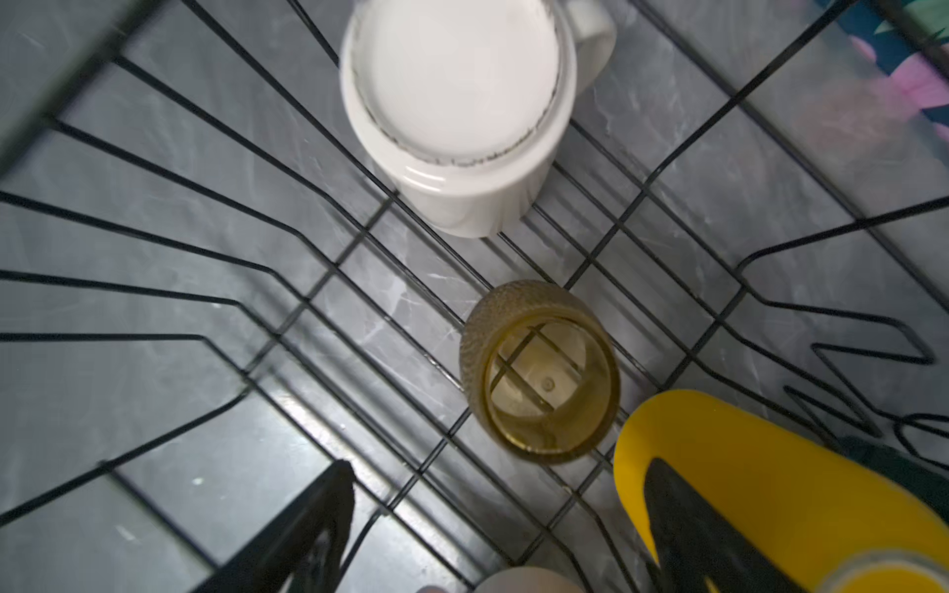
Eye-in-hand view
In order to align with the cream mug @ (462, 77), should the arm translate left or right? Left, as far as I can tell.
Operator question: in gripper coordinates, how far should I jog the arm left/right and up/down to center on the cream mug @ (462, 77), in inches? Move 0.4 inches to the left and 3.8 inches up.
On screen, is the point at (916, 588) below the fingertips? Yes.
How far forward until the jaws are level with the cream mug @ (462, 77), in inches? About 2.6 inches, forward only.
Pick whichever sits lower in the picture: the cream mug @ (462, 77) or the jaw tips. In the picture, the jaw tips appear lower than the cream mug @ (462, 77).
